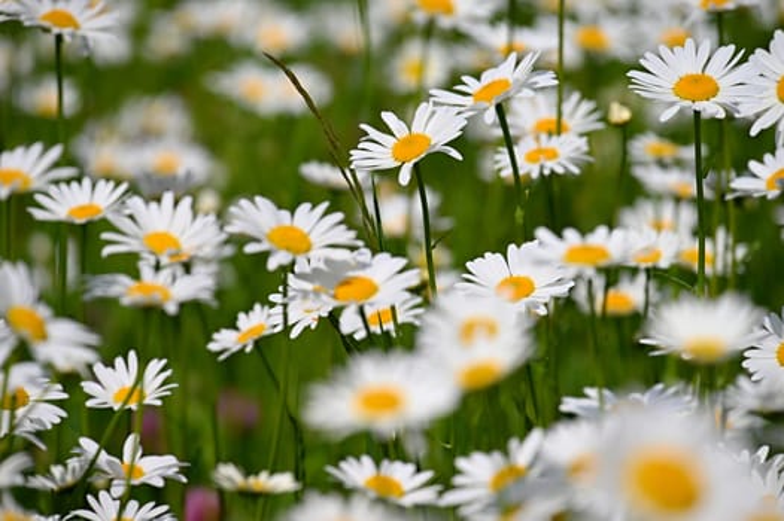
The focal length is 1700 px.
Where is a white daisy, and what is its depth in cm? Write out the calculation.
Position in the image: (409, 140)
Endpoints: (352, 161), (465, 119)
Size in pixels = √((465 - 352)² + (161 - 119)²) = 121 px
Actual size ≈ 4.5 cm
Distance = focal length · actual size / size in pixels = 1700 · 4.5 / 121 = 63.2 cm
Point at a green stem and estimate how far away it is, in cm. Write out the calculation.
Position in the image: (427, 229)
Endpoints: (418, 162), (434, 298)
Size in pixels = √((434 - 418)² + (298 - 162)²) = 137 px
Actual size ≈ 4.9 cm
Distance = focal length · actual size / size in pixels = 1700 · 4.9 / 137 = 60.8 cm
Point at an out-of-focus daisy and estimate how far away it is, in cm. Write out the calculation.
Position in the image: (380, 395)
Endpoints: (304, 408), (453, 386)
Size in pixels = √((453 - 304)² + (408 - 386)²) = 151 px
Actual size ≈ 4.2 cm
Distance = focal length · actual size / size in pixels = 1700 · 4.2 / 151 = 47.3 cm
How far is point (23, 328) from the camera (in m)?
0.50
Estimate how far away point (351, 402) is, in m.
0.47
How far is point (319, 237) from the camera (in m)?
0.60
